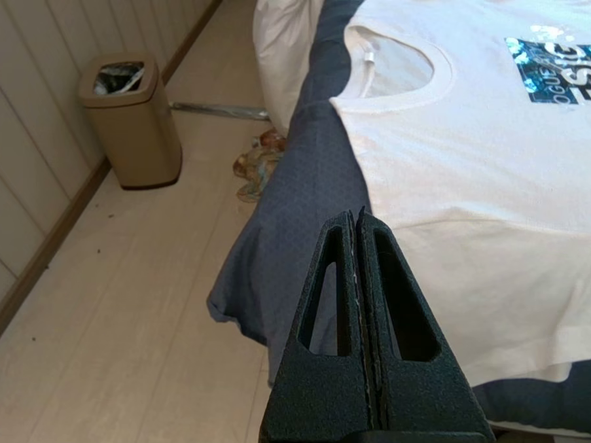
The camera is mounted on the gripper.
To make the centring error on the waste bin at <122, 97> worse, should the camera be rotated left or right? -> right
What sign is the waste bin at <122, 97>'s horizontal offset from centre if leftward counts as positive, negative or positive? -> positive
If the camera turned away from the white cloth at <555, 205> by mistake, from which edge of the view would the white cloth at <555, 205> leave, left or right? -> right
